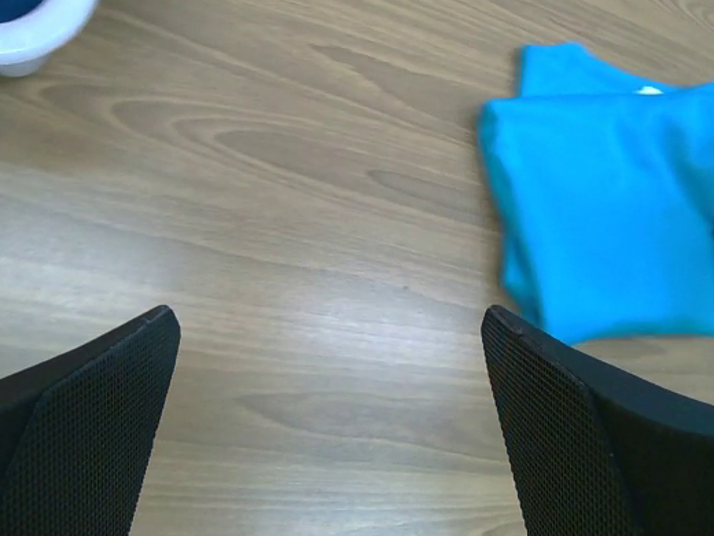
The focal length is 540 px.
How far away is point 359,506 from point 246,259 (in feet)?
0.513

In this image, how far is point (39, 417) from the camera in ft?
0.278

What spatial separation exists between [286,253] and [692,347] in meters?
0.336

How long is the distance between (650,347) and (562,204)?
0.138 meters

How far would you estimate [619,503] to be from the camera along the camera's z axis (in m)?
0.077

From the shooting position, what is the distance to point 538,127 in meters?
0.374

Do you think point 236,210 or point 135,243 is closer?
point 135,243

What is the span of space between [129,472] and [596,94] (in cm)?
40.8

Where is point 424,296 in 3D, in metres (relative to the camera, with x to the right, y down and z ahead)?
(0.043, 0.018, 0.346)

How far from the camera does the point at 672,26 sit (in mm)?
470

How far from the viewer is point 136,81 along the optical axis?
0.295 meters

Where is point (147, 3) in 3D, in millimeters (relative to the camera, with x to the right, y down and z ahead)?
(-121, -153, 302)

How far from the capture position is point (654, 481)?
0.222ft

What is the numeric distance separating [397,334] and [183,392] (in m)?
0.130

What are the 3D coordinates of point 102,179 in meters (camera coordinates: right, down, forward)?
(-0.136, -0.047, 0.282)

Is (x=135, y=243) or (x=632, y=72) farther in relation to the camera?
(x=632, y=72)

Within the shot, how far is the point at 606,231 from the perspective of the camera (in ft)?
1.258

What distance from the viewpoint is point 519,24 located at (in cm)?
40.4

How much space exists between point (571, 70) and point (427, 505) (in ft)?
1.073

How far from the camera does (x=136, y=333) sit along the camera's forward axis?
12.3 centimetres

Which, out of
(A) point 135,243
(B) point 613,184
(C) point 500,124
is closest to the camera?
(A) point 135,243

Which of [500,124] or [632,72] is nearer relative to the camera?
[500,124]

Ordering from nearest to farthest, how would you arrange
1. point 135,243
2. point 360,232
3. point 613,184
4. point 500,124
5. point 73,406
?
point 73,406, point 135,243, point 360,232, point 500,124, point 613,184
